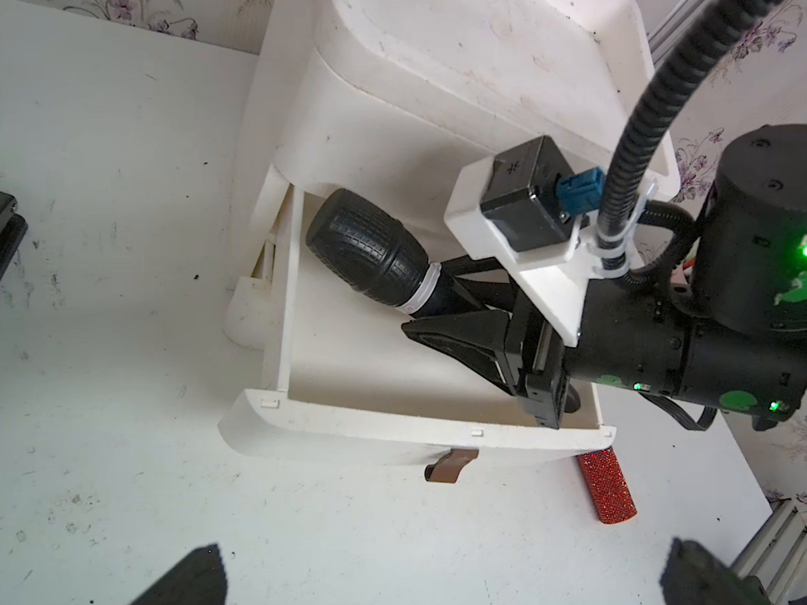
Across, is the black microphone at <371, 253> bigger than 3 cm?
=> Yes
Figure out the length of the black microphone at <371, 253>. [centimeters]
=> Best guess, 9.0 cm.
